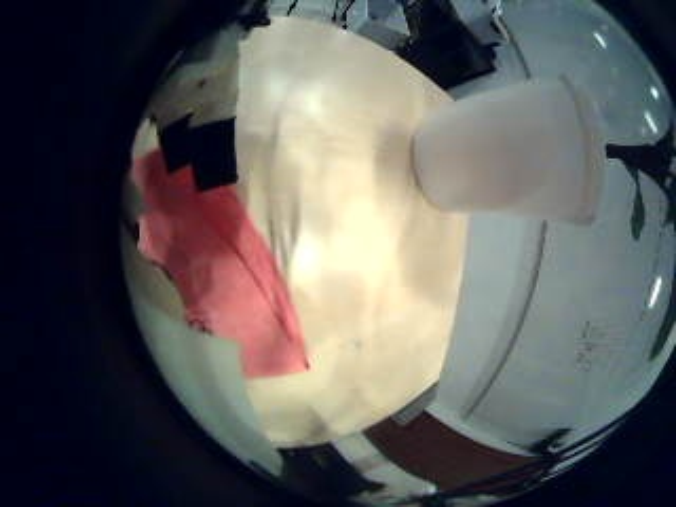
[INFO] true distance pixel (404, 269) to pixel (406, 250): 3 cm.
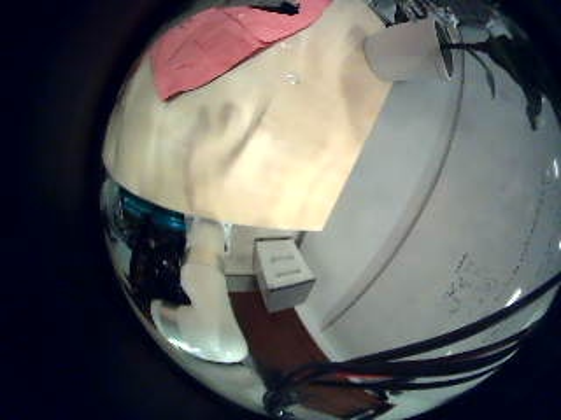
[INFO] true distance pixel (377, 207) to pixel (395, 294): 55 cm.
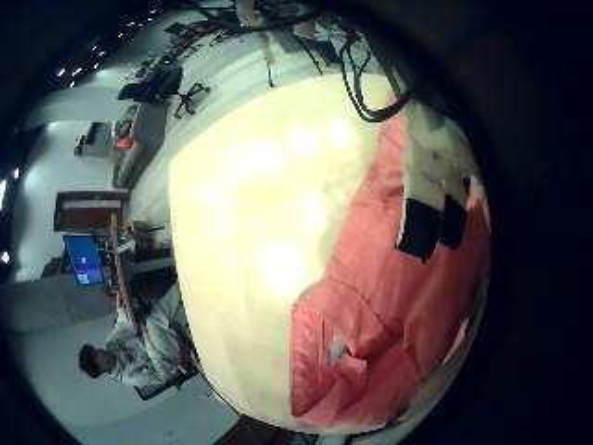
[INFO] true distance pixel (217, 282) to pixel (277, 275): 11 cm.
